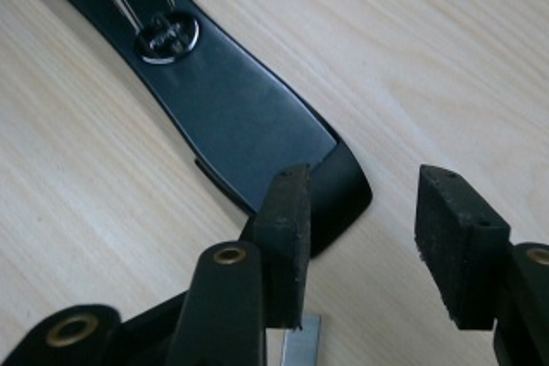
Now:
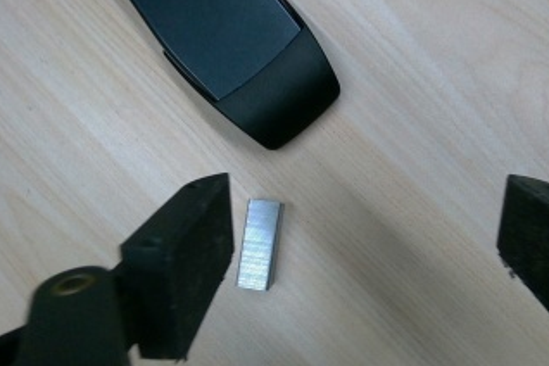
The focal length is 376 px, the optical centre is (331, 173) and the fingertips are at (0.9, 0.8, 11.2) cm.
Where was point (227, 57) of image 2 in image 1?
[264, 168]
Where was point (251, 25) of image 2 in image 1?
[288, 138]
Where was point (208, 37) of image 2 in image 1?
[245, 148]
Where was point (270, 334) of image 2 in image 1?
out of view
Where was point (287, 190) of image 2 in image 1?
[323, 300]
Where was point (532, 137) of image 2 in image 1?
out of view
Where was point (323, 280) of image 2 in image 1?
out of view
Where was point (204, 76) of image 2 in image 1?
[240, 186]
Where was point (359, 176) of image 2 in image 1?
[394, 281]
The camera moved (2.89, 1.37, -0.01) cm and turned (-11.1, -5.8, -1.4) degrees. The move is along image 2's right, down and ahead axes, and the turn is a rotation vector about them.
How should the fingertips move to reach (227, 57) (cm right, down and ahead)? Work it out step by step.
In image 1: (264, 168)
Lens distortion: small
Without the rotation = (264, 168) rotated by (11.1, 5.8, 1.4) degrees = (303, 93)
Shift in x = 303 - 227 = 76 px
Pixels from centre = 303 - 331 = -28 px
Depth = (focal length * move right - pixels from centre * move ahead) / shift = (376 * 2.89 - (-28) * (-0.01)) / 76 = (1086.64 - 0.28) / 76 = 1086.36 / 76 = 14.3 cm
Right of the camera = (x - centre x) * depth / focal length = (227 - 331) * 14.3 / 376 = -4.0 cm
Down from the camera = (y - centre y) * depth / focal length = (57 - 173) * 14.3 / 376 = -4.4 cm
From the fingertips = (right, down, depth) - fingertips = (-4.0, -4.4, 14.3) - (0.9, 0.8, 11.2) = (-4.9, -5.2, 3.1) cm
Would closing now pinch that exact spot? no
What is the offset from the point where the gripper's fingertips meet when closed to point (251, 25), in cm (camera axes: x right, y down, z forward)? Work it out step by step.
In image 1: (288, 138)
Lens distortion: small
Without the rotation = (288, 138) rotated by (11.1, 5.8, 1.4) degrees = (327, 62)
Shift in x = 327 - 251 = 76 px
Pixels from centre = 327 - 331 = -4 px
Depth = (focal length * move right - pixels from centre * move ahead) / shift = (376 * 2.89 - (-4) * (-0.01)) / 76 = (1086.64 - 0.04) / 76 = 1086.6 / 76 = 14.3 cm
Right of the camera = (x - centre x) * depth / focal length = (251 - 331) * 14.3 / 376 = -3.0 cm
Down from the camera = (y - centre y) * depth / focal length = (25 - 173) * 14.3 / 376 = -5.6 cm
From the fingertips = (right, down, depth) - fingertips = (-3.0, -5.6, 14.3) - (0.9, 0.8, 11.2) = (-3.9, -6.4, 3.1) cm
Would closing now pinch that exact spot? no
